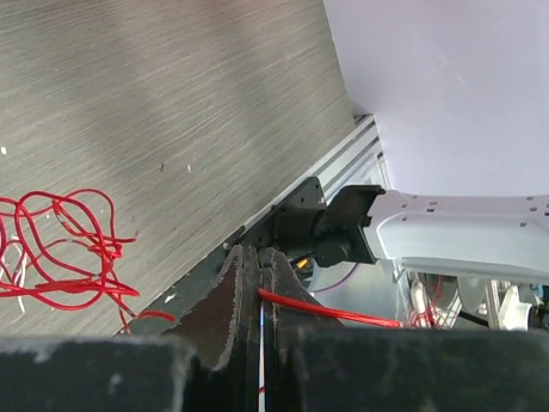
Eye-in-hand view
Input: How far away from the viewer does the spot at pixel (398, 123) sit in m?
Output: Close to 0.792 metres.
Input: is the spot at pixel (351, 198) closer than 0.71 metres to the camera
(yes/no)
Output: yes
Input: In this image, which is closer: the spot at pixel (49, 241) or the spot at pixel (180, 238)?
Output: Looks like the spot at pixel (49, 241).
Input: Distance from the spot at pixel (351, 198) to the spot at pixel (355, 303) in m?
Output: ~0.292 metres
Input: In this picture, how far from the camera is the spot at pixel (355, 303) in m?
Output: The depth is 0.768 metres.
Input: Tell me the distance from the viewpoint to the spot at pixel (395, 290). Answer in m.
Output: 0.885 metres or so.
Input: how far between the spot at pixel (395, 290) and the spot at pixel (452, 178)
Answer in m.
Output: It's about 0.238 metres.
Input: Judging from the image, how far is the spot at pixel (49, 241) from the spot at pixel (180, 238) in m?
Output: Approximately 0.139 metres.
